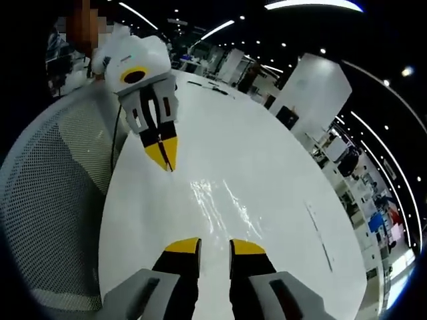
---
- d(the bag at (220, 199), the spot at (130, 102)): 25 centimeters.
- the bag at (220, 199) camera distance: 29 centimeters.
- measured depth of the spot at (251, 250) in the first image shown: 8 centimeters.
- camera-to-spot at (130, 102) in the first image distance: 15 centimeters.
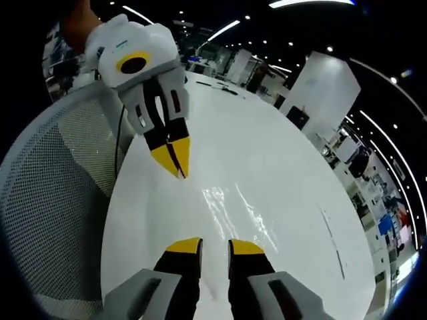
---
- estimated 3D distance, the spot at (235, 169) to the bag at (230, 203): 11 centimeters.
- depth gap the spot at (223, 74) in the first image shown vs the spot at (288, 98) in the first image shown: 239 centimeters.
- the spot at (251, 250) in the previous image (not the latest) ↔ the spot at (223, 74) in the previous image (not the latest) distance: 565 centimeters.
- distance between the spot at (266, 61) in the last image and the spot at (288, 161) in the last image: 545 centimeters.
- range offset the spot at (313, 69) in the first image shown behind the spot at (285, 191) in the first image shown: 109 centimeters.
